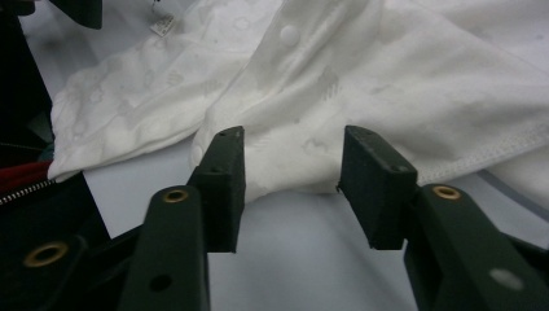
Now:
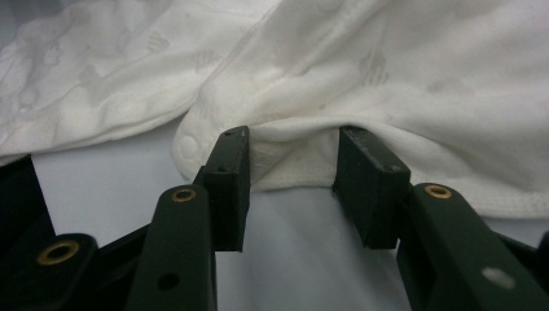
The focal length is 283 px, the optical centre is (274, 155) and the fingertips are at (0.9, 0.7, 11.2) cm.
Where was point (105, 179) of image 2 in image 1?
[142, 183]
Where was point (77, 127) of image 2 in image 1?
[118, 146]
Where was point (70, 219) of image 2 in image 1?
[116, 217]
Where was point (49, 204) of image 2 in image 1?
[100, 206]
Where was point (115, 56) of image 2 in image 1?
[143, 91]
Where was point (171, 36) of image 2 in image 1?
[185, 72]
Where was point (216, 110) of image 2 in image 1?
[214, 124]
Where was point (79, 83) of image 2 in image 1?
[118, 114]
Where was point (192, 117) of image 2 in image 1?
[200, 131]
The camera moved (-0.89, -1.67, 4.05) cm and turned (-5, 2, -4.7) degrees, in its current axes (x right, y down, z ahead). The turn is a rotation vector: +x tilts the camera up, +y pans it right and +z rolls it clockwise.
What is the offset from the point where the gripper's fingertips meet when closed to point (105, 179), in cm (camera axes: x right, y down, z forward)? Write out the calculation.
Match in image 1: (142, 183)
Lens distortion: small
Corrected for the turn = (142, 183) rotated by (5, -2, 4.7) degrees = (129, 147)
Shift in y = 147 − 179 = -32 px
Pixels from centre = 147 − 155 = -8 px
Depth = (focal length × move down − pixels from centre × move ahead) ÷ shift = (283 × (-1.67) − (-8) × 4.05) ÷ (-32) = (-472.61 − (-32.4)) ÷ (-32) = -440.21 ÷ (-32) = 13.8 cm
Right of the camera = (x − centre x) × depth ÷ focal length = (105 − 274) × 13.8 ÷ 283 = -8.2 cm
Down from the camera = (y − centre y) × depth ÷ focal length = (179 − 155) × 13.8 ÷ 283 = 1.2 cm
Offset = (right, down, depth) − fingertips = (-8.2, 1.2, 13.8) − (0.9, 0.7, 11.2) = (-9.1, 0.5, 2.6) cm
Would the fingertips close on that exact spot? no
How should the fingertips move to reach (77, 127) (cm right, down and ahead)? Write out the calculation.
Match in image 1: (118, 146)
Lens distortion: small
Corrected for the turn = (118, 146) rotated by (5, -2, 4.7) degrees = (106, 107)
Shift in x = 106 − 77 = 29 px
Pixels from centre = 106 − 274 = -168 px
Depth = (focal length × move right − pixels from centre × move ahead) ÷ shift = (283 × (-0.89) − (-168) × 4.05) ÷ 29 = (-251.87 − (-680.4)) ÷ 29 = 428.53 ÷ 29 = 14.8 cm
Right of the camera = (x − centre x) × depth ÷ focal length = (77 − 274) × 14.8 ÷ 283 = -10.3 cm
Down from the camera = (y − centre y) × depth ÷ focal length = (127 − 155) × 14.8 ÷ 283 = -1.5 cm
Offset = (right, down, depth) − fingertips = (-10.3, -1.5, 14.8) − (0.9, 0.7, 11.2) = (-11.2, -2.2, 3.6) cm
Would the fingertips close on that exact spot? no
